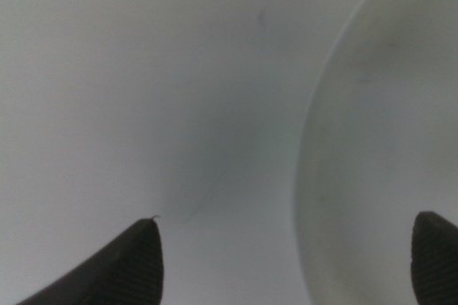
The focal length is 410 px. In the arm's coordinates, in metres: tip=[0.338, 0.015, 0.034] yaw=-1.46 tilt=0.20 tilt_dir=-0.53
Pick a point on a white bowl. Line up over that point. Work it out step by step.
White bowl: at (433, 131)
Spot straight below the gripper: (279, 214)
Offset right in the image ≈ 0.054 m
Offset up in the image ≈ 0.025 m
Image right, in the arm's axes = (cos(yaw), sin(yaw)) = (cos(-1.46), sin(-1.46)) = (0.111, -0.994)
Image up, in the arm's axes = (-sin(yaw), cos(yaw)) = (0.994, 0.111)
Move = offset right × image right + offset up × image up = 0.054 × (0.111, -0.994) + 0.025 × (0.994, 0.111) = (0.031, -0.051) m
New position = tip + move = (0.338, 0.015) + (0.031, -0.051) = (0.369, -0.036) m
Length of the move = √(0.031² + (-0.051)²) = 0.060 m
Lined up to begin with (within 0.02 m)? 0.060 ≥ 0.02, so no
